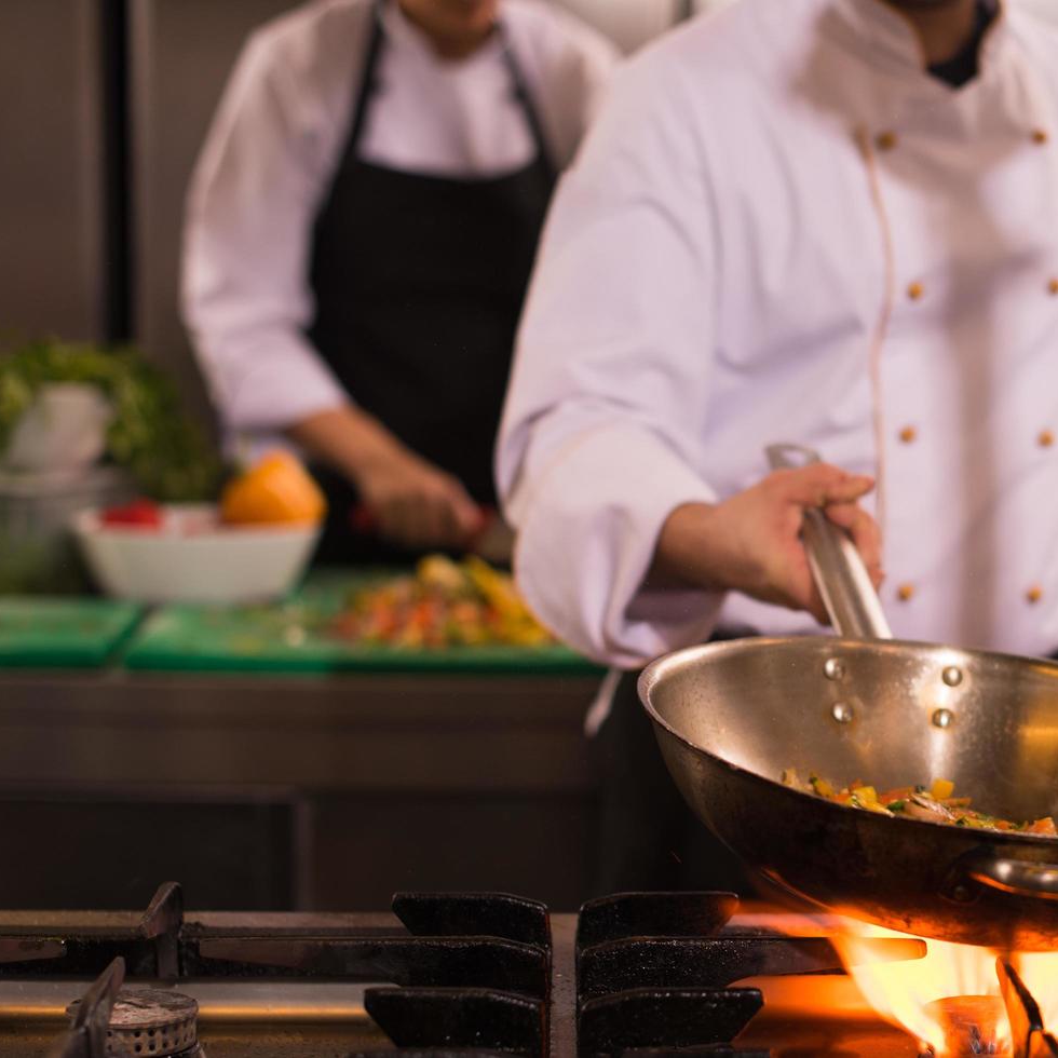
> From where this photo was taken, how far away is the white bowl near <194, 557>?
212 centimeters
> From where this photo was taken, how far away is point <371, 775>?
197 centimeters
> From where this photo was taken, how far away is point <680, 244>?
157 centimeters
